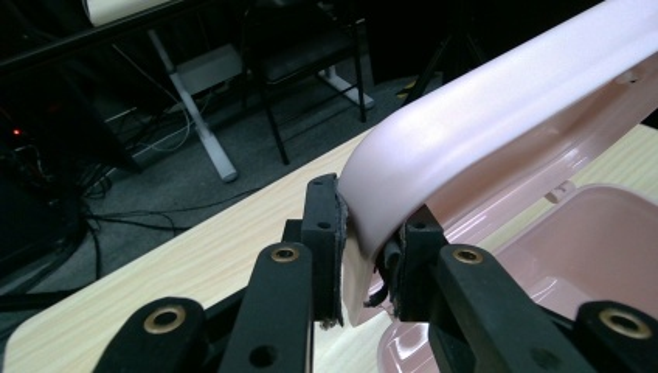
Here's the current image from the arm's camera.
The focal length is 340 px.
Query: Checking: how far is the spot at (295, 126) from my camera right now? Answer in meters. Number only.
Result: 1.68
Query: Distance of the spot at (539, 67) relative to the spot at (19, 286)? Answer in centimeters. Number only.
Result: 172
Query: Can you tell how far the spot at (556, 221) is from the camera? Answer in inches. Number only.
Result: 10
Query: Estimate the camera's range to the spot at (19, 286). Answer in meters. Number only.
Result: 1.25
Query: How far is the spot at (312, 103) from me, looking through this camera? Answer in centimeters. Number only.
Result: 179
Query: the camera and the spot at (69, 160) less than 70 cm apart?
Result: no
